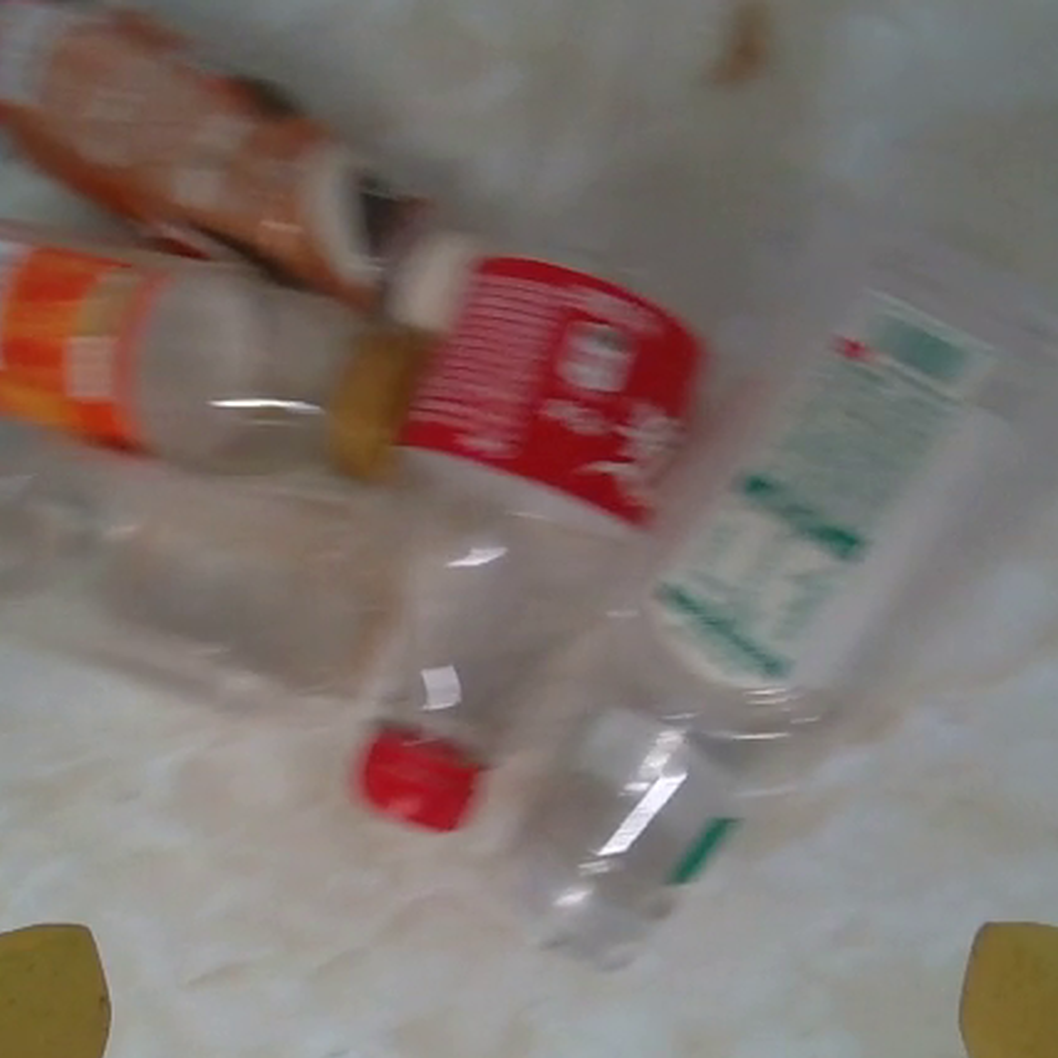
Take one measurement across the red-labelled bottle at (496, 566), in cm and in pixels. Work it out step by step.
True size ≈ 12.7 cm
Edges: (444, 829), (557, 263)
Size in the image = √((557 − 444)² + (829 − 263)²) = 577 px
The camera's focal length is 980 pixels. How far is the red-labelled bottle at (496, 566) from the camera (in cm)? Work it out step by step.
Depth = focal length × true size / size in the image = 980 × 12.7 / 577 = 21.6 cm
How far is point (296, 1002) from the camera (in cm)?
27.1
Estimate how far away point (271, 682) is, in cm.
28.7
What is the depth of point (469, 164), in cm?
28.7
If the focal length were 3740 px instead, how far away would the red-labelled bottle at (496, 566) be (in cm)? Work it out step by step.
Depth = focal length × true size / size in the image = 3740 × 12.7 / 577 = 82.3 cm
